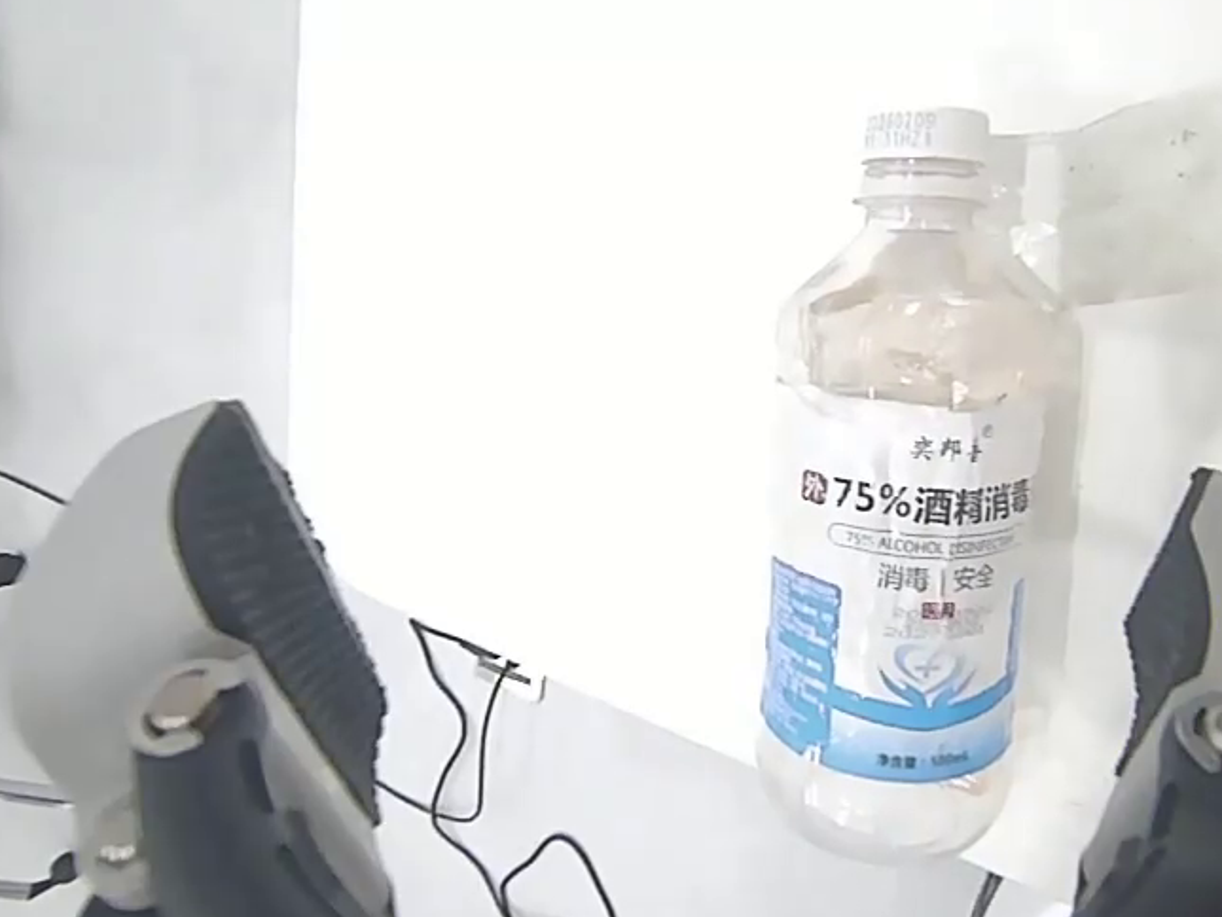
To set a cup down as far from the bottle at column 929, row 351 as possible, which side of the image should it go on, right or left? left
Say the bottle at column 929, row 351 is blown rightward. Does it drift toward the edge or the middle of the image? the edge
